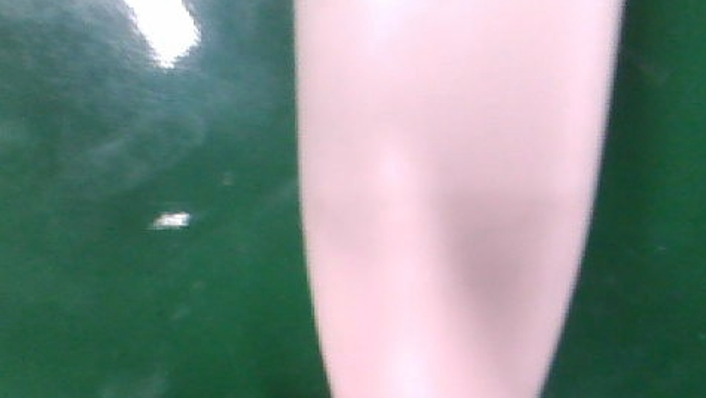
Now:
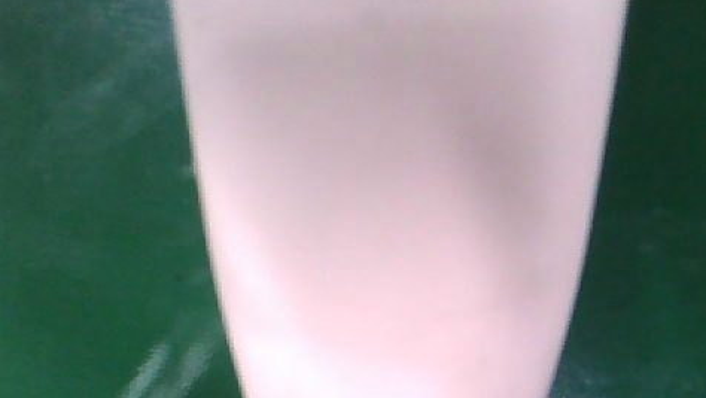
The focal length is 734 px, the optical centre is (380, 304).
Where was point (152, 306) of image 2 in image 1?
[137, 338]
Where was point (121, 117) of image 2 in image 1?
[125, 171]
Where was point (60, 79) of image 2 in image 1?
[75, 138]
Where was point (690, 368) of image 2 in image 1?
out of view
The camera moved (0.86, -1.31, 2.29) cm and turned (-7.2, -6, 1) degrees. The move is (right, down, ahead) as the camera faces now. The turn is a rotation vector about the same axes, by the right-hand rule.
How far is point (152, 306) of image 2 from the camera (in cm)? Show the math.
Match in image 1: (137, 338)
Lens distortion: small
With the camera's turn undone = (137, 338) rotated by (7.2, 6, -1) degrees = (219, 249)
Parallax in x = 219 - 152 = 67 px
Pixels from centre = 219 - 380 = -161 px
Depth = (focal length · move right - pixels from centre · move ahead) / parallax = (734 · 0.86 - (-161) · 2.29) / 67 = (631.24 - (-368.69)) / 67 = 999.93 / 67 = 14.9 cm
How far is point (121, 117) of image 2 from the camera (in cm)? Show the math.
Match in image 1: (125, 171)
Lens distortion: small
With the camera's turn undone = (125, 171) rotated by (7.2, 6, -1) degrees = (199, 82)
Parallax in x = 199 - 121 = 78 px
Pixels from centre = 199 - 380 = -181 px
Depth = (focal length · move right - pixels from centre · move ahead) / parallax = (734 · 0.86 - (-181) · 2.29) / 78 = (631.24 - (-414.49)) / 78 = 1045.73 / 78 = 13.4 cm
